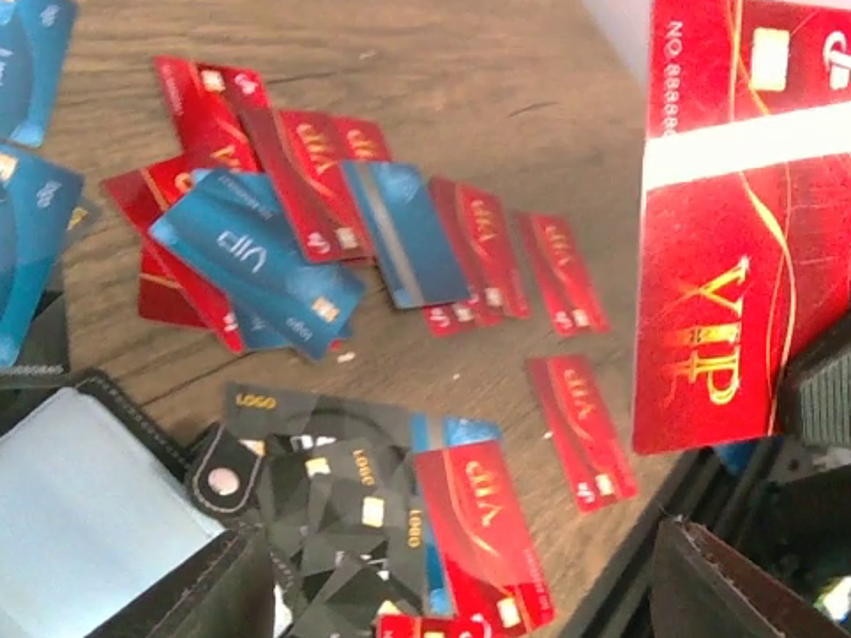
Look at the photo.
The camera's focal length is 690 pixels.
- Moving sideways at a steady speed, the red VIP credit card near [760, 105] would exit the picture slowest by heading which way, left or right?
- left
- From the camera's view, which way would the blue VIP card near [2, 27] have to be slid to move it toward the gripper, left or right?
- right
- From the camera's perspective, is 'to the left of the blue VIP card near [2, 27]' a wrong description of where the red VIP credit card near [760, 105] is?
- yes
